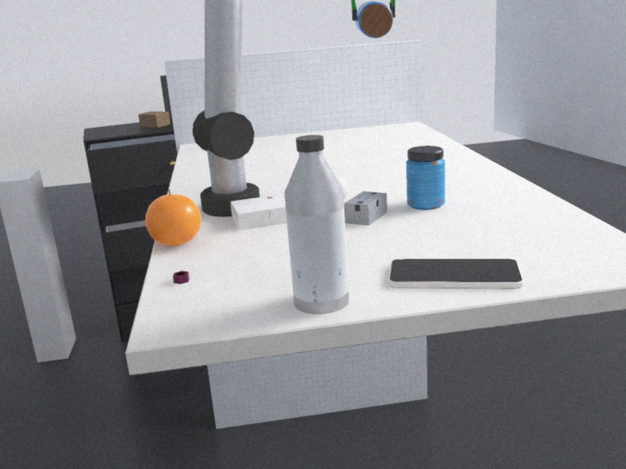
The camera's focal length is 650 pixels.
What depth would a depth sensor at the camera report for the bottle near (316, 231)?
About 702mm
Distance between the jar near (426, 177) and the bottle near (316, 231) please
About 391mm
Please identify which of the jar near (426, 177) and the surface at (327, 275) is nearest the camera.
The surface at (327, 275)
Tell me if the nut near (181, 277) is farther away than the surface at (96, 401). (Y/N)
N
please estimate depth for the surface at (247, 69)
About 1706mm
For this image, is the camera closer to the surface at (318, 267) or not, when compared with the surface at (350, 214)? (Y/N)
Y
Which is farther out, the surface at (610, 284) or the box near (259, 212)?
The box near (259, 212)
